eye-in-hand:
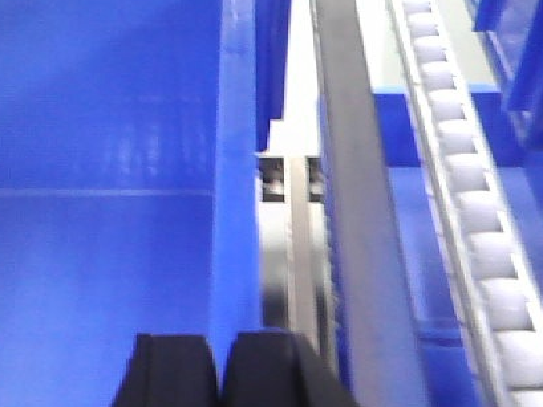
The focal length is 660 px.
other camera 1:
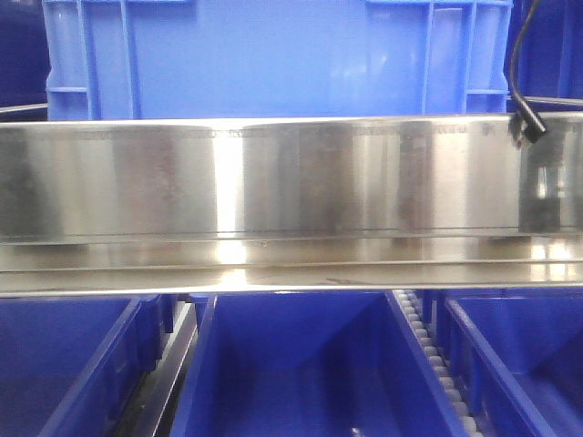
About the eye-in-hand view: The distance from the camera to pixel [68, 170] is 0.423 meters.
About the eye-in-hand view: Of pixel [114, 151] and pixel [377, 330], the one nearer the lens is pixel [377, 330].
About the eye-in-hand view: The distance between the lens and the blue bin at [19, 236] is 0.414 meters.
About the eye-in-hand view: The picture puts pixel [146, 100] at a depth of 0.380 meters.
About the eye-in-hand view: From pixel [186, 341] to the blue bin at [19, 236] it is 0.341 meters.
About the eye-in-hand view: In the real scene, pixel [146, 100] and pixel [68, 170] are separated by 0.084 meters, point to point.
